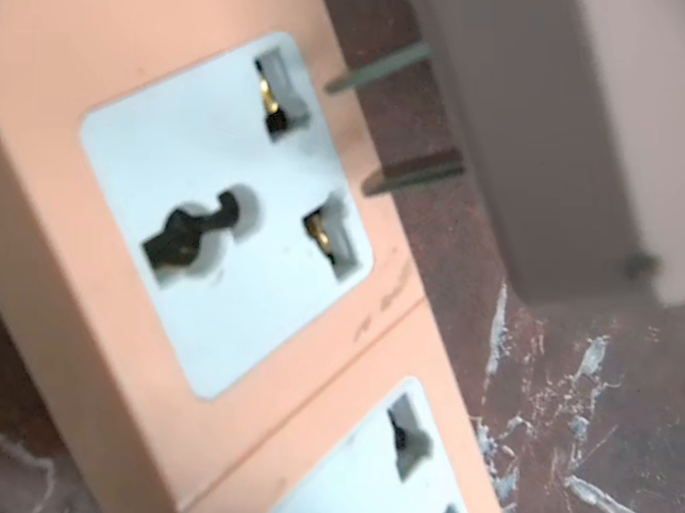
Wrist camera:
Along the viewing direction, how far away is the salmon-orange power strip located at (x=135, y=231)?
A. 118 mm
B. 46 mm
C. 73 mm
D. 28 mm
C
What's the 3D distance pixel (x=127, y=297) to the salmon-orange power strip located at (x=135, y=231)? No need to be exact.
7 mm
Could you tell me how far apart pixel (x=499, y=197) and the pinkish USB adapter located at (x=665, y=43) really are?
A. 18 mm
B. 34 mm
A
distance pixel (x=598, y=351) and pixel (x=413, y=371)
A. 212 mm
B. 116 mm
B
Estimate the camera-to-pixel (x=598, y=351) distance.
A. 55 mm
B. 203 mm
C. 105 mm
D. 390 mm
B
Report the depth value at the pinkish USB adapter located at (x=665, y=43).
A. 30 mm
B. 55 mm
B
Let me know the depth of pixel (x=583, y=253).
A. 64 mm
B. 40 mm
A
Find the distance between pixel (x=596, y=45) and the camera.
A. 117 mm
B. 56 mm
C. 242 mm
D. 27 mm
B
